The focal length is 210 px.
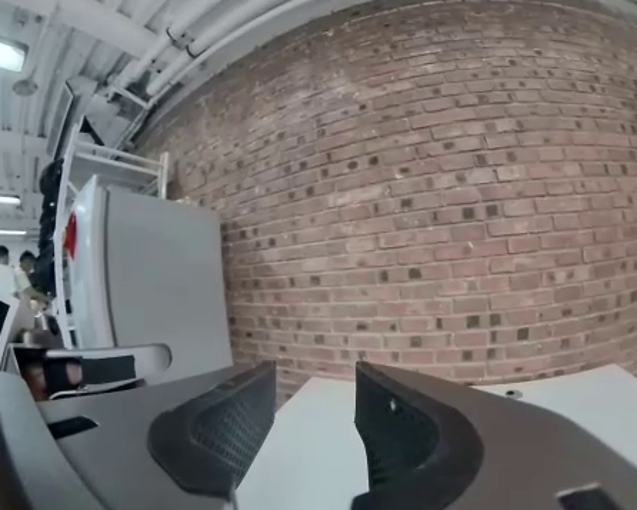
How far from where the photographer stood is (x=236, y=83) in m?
1.020

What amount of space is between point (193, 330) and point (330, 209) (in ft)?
2.308

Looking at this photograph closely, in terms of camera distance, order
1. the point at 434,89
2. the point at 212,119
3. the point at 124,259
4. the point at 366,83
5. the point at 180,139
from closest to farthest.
the point at 124,259, the point at 434,89, the point at 366,83, the point at 212,119, the point at 180,139

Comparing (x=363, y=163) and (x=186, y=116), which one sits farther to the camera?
(x=186, y=116)

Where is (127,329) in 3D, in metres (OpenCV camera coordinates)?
(-0.582, 0.225, 0.510)

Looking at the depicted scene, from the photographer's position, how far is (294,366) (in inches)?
33.29

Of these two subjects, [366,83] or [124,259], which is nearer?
[124,259]

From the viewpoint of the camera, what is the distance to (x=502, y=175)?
557 mm

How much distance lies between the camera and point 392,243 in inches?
27.74

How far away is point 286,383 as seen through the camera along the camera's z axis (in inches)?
33.96

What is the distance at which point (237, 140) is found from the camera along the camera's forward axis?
98.7 centimetres

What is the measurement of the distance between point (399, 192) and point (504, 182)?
1.173 ft

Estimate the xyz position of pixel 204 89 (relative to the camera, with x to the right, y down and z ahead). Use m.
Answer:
(-0.754, -1.116, 1.144)

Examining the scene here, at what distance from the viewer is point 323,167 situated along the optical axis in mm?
803

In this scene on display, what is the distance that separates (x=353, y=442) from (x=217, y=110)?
5.296 feet

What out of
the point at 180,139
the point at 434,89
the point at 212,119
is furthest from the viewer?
the point at 180,139

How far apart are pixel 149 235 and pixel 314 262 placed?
0.598 meters

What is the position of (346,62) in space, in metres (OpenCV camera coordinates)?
(0.125, -0.847, 0.765)

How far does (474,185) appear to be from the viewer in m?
0.595

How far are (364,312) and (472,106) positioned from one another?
0.834 metres

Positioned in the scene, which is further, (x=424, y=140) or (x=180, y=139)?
(x=180, y=139)

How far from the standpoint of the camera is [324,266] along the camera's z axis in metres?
0.798

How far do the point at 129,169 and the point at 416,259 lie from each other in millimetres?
1523
